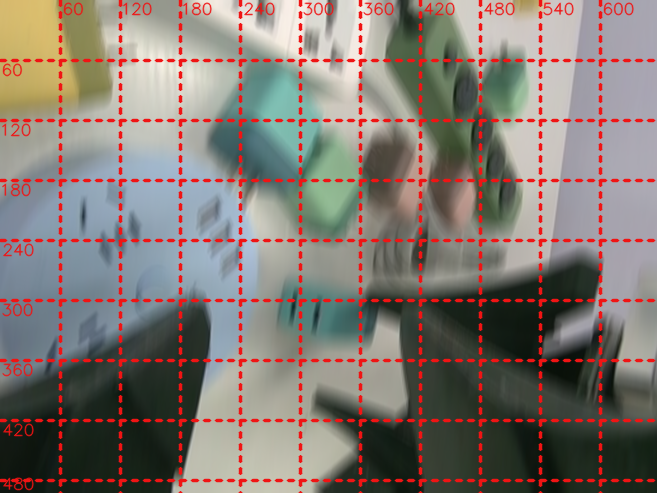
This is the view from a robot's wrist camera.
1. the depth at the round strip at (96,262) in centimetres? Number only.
16.8
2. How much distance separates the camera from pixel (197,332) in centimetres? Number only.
13.3
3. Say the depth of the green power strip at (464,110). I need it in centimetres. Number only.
35.8
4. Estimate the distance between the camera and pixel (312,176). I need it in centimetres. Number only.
25.3
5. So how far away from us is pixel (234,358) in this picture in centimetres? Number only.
26.7
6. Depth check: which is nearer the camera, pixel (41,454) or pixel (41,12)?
pixel (41,454)
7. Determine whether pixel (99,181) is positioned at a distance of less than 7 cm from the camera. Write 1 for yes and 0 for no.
0
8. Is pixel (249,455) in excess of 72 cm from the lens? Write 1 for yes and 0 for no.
0
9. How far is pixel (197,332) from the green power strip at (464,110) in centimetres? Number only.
28.7
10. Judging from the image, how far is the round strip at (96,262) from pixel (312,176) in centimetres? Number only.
11.9
